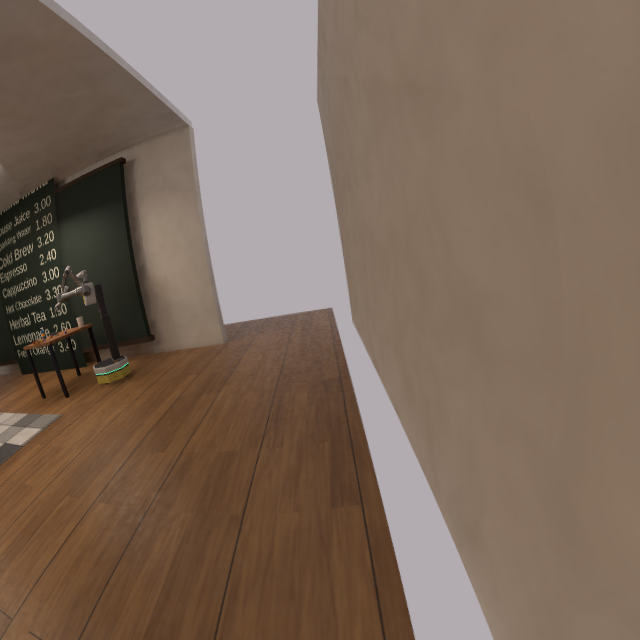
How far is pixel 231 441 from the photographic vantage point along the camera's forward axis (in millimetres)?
2022

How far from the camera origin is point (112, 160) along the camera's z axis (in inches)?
156.67

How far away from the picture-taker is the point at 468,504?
33.16 inches

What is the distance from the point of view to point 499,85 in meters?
0.388

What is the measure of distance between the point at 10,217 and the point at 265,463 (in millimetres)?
6998

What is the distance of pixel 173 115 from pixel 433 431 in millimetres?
4851

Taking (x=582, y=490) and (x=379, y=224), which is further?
(x=379, y=224)

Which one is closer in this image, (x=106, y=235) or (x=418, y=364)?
(x=418, y=364)

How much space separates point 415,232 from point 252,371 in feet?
8.711

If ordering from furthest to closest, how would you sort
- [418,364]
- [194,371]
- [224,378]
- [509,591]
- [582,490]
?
[194,371] > [224,378] > [418,364] > [509,591] > [582,490]

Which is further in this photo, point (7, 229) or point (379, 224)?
point (7, 229)

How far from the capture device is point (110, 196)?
3.892 metres

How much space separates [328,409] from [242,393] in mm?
944

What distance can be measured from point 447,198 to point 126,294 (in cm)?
490.4

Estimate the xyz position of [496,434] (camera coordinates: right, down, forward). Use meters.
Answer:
(0.451, 0.293, 0.665)

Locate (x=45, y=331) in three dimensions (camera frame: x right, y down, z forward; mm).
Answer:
(-5335, 224, 4344)

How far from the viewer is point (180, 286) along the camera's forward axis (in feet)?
14.802

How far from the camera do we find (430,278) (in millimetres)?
1044

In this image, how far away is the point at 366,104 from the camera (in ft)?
4.429

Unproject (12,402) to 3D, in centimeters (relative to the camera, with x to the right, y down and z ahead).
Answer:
(-485.6, 130.3, 302.6)

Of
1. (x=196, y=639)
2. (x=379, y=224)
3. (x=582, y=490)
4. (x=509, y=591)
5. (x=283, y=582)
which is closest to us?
(x=582, y=490)

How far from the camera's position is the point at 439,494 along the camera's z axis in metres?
1.172

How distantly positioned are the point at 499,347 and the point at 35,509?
2671mm
